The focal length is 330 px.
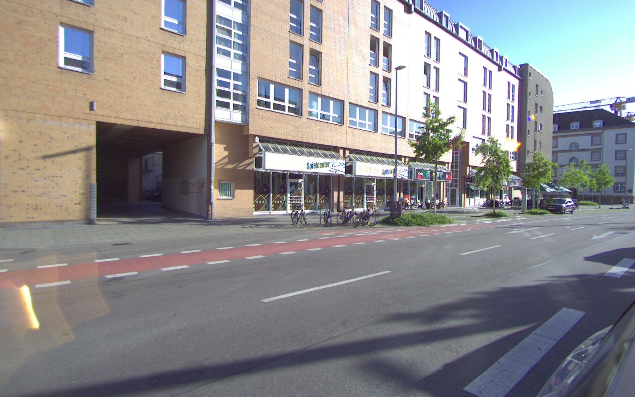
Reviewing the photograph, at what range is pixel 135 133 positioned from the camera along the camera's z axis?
1828 cm

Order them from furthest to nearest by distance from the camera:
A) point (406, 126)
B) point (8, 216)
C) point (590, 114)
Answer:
1. point (590, 114)
2. point (406, 126)
3. point (8, 216)

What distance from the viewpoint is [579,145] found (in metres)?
70.3

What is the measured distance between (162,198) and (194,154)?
687 centimetres

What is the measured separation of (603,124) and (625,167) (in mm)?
9290

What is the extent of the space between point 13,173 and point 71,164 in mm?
1825

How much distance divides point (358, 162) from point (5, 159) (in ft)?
62.3

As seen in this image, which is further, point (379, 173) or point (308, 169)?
point (379, 173)

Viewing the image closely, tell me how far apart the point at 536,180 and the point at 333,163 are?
23430 mm

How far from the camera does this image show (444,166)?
33307 mm

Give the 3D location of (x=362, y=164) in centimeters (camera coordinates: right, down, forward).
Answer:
(364, -216, 2440)

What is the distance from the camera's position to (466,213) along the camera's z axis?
2684 cm

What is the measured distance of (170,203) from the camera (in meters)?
22.2

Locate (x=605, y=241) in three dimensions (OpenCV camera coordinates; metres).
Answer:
(9.93, 1.54, 11.14)

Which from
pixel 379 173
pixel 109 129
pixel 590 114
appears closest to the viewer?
pixel 109 129

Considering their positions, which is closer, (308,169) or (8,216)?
(8,216)

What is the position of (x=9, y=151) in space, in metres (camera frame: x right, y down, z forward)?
(-11.44, -1.57, 12.36)

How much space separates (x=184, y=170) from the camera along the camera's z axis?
20179mm

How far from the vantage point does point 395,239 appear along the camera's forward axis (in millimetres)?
11651

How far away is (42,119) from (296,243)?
37.1ft

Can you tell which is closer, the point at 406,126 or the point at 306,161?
the point at 306,161

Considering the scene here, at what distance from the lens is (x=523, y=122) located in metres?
47.0

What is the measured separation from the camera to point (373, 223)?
17.9 m
